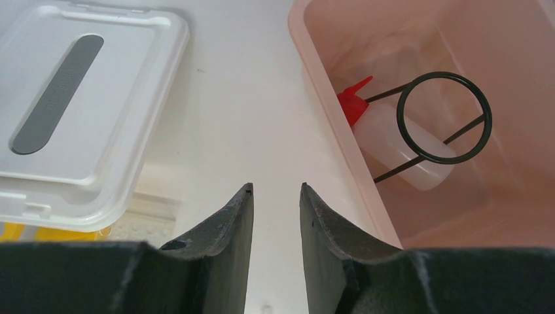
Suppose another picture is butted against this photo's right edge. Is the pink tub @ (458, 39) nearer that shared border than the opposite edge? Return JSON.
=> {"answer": "yes"}
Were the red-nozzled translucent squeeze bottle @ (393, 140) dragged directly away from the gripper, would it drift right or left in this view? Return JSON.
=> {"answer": "right"}
